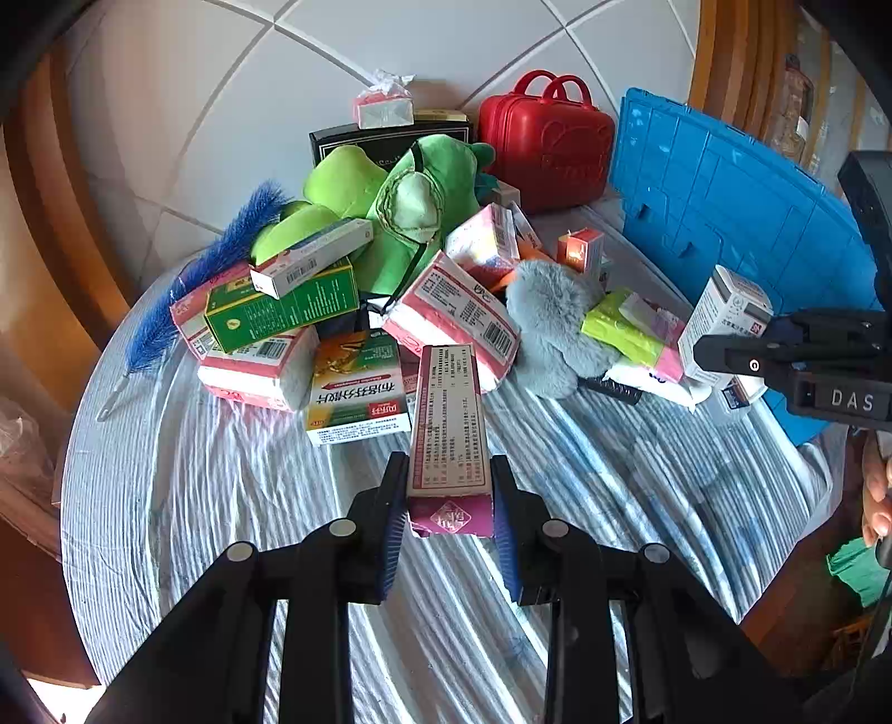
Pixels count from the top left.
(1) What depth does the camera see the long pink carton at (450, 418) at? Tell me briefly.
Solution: Somewhere near 13.3 centimetres.
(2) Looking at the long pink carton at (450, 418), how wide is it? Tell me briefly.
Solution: 2.8 centimetres, roughly.
